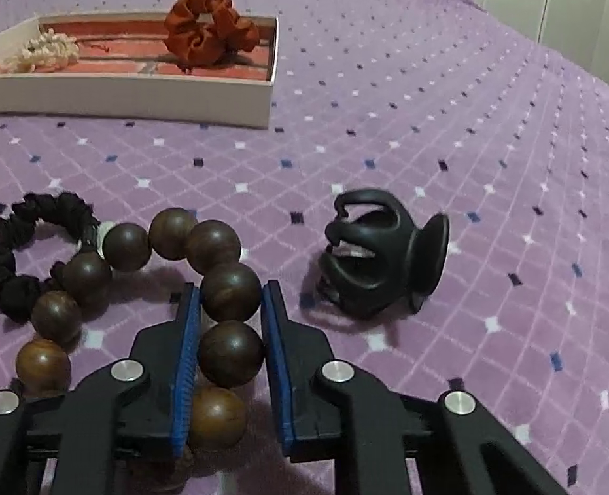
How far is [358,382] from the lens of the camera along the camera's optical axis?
0.077m

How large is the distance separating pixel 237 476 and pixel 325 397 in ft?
0.196

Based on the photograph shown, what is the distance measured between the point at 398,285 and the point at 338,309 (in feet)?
0.091

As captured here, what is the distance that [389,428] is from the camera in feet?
0.216

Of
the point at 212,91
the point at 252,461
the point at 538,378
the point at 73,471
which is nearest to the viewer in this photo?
the point at 73,471

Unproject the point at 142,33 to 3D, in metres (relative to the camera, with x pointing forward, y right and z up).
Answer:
(0.421, -0.194, 0.265)

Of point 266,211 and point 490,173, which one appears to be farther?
point 490,173

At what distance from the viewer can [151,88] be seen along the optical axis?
248mm

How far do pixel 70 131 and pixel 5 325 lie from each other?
16.4 cm

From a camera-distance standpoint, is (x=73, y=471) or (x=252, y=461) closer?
(x=73, y=471)

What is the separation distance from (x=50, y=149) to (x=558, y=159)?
39.7 cm

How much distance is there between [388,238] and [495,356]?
68 millimetres

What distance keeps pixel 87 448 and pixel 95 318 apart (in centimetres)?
9.8

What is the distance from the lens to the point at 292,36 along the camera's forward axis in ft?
1.545

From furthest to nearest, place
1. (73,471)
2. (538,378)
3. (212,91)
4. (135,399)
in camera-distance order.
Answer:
(212,91) → (538,378) → (135,399) → (73,471)

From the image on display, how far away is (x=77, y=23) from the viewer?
0.402 meters

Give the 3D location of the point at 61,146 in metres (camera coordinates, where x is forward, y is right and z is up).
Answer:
(0.221, -0.156, 0.063)

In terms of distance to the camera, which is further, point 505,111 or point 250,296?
point 505,111

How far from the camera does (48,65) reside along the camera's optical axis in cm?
31.4

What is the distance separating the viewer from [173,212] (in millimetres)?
141

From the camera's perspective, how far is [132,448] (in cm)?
6.2

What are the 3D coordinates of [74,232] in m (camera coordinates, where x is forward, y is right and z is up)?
(0.162, -0.104, 0.005)

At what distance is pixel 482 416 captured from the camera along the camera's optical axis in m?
0.068
